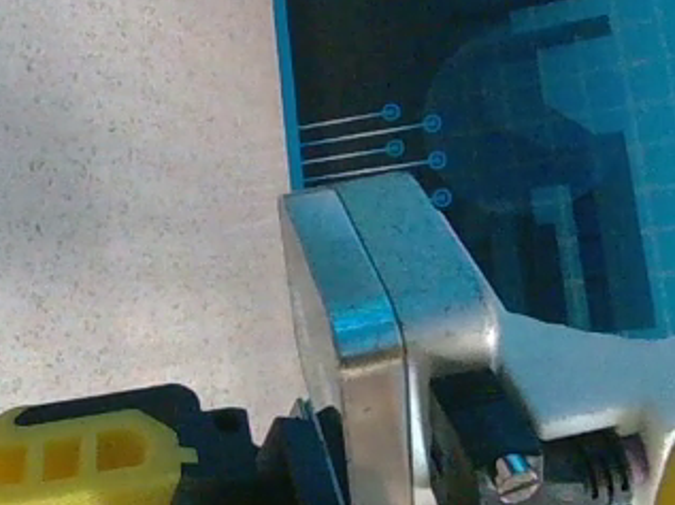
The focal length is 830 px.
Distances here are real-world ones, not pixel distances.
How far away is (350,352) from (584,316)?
27.22 inches

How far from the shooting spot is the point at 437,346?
0.369 feet

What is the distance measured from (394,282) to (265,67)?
0.669 metres

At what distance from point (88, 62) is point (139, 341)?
0.552 ft

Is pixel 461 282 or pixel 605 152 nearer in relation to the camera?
pixel 461 282

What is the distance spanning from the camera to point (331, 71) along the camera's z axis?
851 millimetres

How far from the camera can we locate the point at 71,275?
0.430 meters

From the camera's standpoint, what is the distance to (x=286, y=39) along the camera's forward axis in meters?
0.859

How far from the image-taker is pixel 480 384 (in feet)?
0.371

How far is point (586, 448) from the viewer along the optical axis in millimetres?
110

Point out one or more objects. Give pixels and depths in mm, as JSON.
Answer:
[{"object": "metal bracket", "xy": [392, 337], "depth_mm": 112}]

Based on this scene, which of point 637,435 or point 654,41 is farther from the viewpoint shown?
point 654,41

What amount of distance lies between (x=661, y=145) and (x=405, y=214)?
68.7cm

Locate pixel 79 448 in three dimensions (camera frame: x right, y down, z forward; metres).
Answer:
(-0.051, 0.039, 0.163)

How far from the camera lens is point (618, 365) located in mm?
117

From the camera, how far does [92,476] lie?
15.8cm

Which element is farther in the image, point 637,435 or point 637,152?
point 637,152

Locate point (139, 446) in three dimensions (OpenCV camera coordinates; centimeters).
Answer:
(-4.0, 3.9, 16.6)
